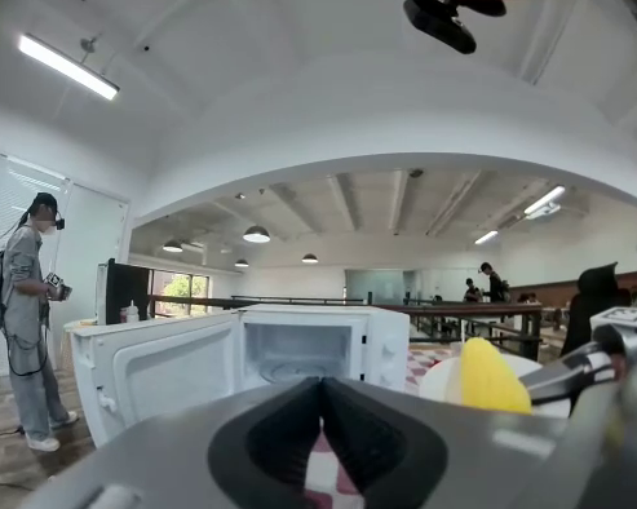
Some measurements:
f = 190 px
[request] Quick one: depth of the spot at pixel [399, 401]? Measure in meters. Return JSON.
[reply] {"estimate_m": 0.063}
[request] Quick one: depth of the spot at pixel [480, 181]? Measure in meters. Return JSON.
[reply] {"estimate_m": 2.898}
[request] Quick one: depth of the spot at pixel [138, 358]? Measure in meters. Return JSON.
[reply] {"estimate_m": 0.166}
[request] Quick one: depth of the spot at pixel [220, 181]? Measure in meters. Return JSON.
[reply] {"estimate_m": 1.857}
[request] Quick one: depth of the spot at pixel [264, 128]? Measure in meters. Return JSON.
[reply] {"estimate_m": 1.780}
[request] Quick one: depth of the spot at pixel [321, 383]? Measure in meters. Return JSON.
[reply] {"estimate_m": 0.091}
